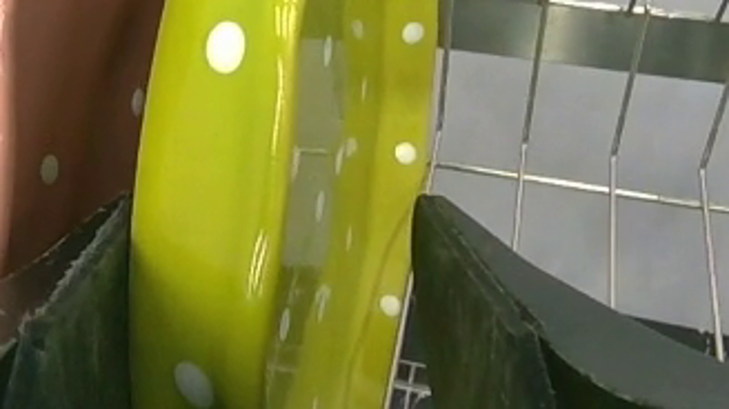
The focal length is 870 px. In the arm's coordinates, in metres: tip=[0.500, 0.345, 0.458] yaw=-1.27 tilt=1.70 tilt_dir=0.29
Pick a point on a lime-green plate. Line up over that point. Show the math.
Lime-green plate: pixel (283, 161)
Spot straight below the gripper: (278, 216)
Offset right in the picture ≈ 0.004 m
Offset up in the picture ≈ -0.022 m, ignoring height (the point only appears above the landing spot because of the viewpoint)
Picture right, in the arm's axes = (cos(yaw), sin(yaw)) = (cos(-1.27), sin(-1.27)) = (0.296, -0.955)
Picture up, in the arm's axes = (-sin(yaw), cos(yaw)) = (0.955, 0.296)
Move = offset right × picture right + offset up × picture up = 0.004 × (0.296, -0.955) + (-0.022) × (0.955, 0.296) = (-0.020, -0.010) m
New position = tip + move = (0.500, 0.345) + (-0.020, -0.010) = (0.480, 0.335) m
Length of the move = √((-0.020)² + (-0.010)²) = 0.022 m
Already lined up (within 0.02 m)? 0.022 ≥ 0.02, so no
